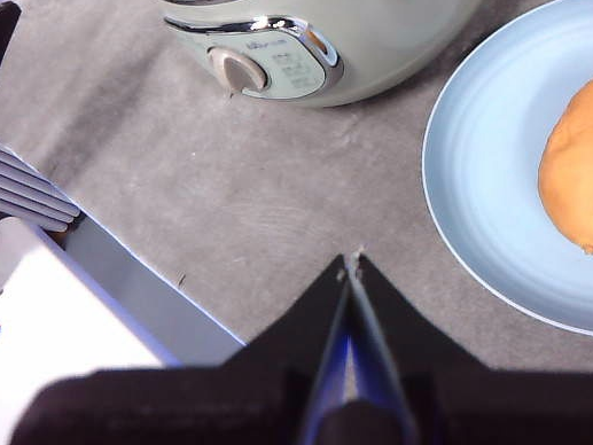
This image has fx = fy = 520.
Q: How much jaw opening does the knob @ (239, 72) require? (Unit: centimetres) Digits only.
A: 3.7
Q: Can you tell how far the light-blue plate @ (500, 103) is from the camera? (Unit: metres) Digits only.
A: 0.330
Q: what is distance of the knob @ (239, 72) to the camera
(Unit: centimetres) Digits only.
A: 32.1
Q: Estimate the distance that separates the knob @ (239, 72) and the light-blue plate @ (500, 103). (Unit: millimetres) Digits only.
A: 166
